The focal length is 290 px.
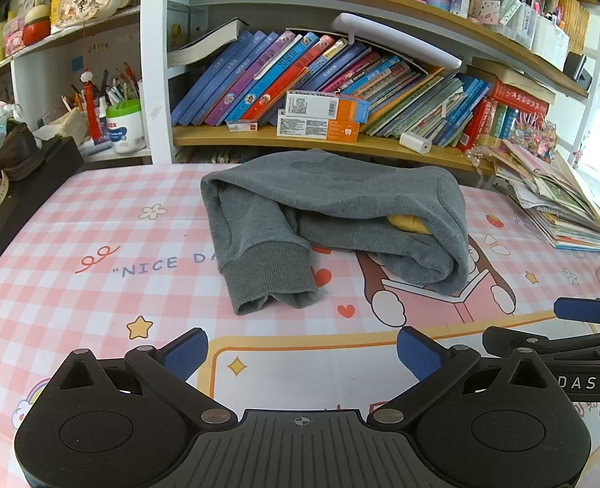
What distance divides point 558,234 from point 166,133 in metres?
0.728

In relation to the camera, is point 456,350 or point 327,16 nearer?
point 456,350

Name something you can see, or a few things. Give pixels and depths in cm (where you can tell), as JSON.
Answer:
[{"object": "bookshelf", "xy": [375, 146], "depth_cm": 51.6}, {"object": "black bag", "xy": [23, 172]}, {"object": "pink checked table mat", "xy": [86, 231], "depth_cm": 32.4}, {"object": "grey sweatshirt", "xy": [333, 207], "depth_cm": 28.6}, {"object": "ribbed cuff", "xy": [268, 278], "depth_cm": 24.8}]

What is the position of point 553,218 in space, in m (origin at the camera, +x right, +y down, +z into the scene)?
(0.472, -0.056, 0.401)

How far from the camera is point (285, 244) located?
0.894 feet

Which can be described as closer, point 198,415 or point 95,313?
point 198,415

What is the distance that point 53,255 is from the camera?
28.2cm

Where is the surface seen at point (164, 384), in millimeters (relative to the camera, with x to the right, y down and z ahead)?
(-37, 38, 68)

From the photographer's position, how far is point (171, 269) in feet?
0.945

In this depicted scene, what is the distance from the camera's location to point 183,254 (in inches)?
12.05

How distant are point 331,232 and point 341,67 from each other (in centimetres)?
34.9

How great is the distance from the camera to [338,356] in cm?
22.8

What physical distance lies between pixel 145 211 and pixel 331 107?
34.0cm

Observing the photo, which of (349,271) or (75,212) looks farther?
(75,212)

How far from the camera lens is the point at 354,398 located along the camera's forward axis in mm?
199

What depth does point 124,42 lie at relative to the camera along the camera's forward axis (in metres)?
0.533

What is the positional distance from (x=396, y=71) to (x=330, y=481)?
61.8 centimetres

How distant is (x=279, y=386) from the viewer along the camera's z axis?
204 mm
